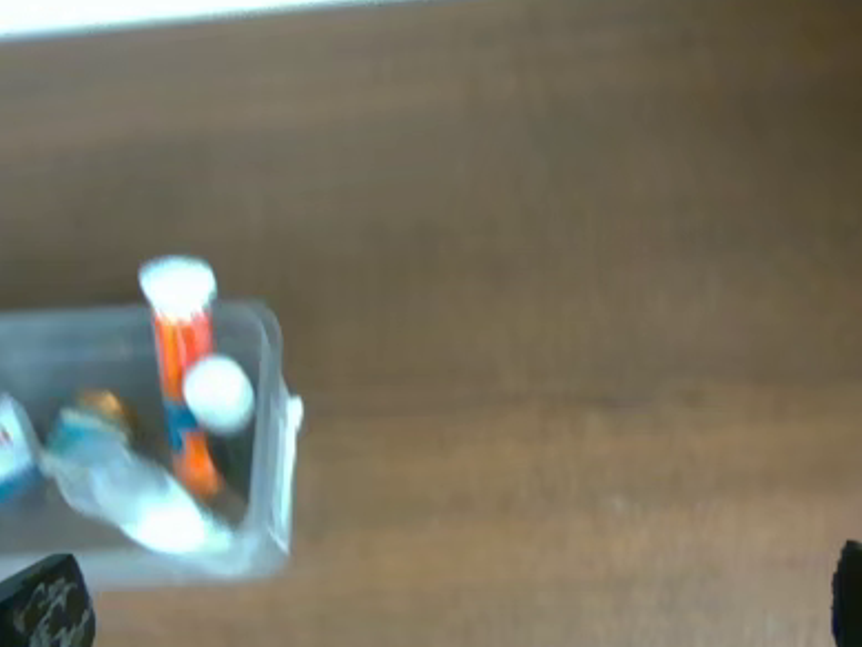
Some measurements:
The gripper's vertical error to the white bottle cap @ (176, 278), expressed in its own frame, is 4.9 cm down.
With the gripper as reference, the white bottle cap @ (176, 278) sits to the left.
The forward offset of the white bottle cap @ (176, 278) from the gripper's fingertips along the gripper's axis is 25.4 cm.
